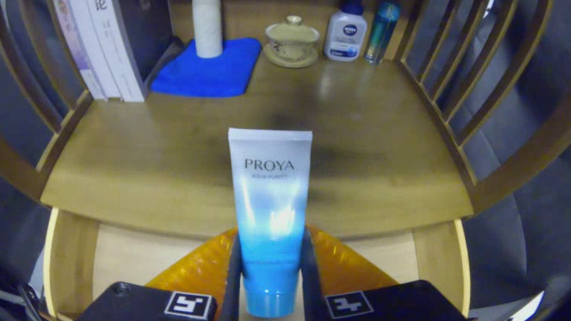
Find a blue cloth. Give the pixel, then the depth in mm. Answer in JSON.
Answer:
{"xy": [207, 70], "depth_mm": 319}

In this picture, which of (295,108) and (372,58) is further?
(372,58)

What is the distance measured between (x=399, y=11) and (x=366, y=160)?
0.29m

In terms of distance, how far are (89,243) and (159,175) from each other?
0.642ft

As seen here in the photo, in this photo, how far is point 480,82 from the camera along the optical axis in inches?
21.46

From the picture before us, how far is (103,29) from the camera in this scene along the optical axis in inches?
7.27

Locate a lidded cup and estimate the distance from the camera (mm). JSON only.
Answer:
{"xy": [292, 39], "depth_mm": 311}

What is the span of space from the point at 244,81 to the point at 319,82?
0.373 ft

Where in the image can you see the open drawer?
(71, 251)

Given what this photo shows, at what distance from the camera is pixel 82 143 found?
0.24 metres

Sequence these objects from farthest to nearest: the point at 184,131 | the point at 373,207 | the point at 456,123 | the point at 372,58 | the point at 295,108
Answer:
the point at 456,123 → the point at 372,58 → the point at 295,108 → the point at 184,131 → the point at 373,207

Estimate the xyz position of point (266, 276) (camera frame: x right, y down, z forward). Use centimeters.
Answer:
(-1.0, 7.6, 12.5)

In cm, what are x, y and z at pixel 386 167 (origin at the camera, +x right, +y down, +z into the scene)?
(11.5, 1.1, 26.8)

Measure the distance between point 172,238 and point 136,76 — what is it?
26.0cm

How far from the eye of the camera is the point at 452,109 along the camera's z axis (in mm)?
279

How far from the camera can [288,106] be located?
31.3 centimetres

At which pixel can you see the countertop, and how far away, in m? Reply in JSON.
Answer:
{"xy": [160, 159], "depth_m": 0.249}

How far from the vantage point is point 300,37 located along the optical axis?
31.3 centimetres

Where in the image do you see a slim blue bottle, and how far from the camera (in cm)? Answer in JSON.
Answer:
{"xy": [382, 32], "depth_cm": 34.5}

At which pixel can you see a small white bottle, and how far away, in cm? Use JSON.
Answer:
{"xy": [346, 32], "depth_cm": 33.1}

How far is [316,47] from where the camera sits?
0.39 metres

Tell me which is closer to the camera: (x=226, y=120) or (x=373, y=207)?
(x=373, y=207)

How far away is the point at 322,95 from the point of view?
1.095 ft
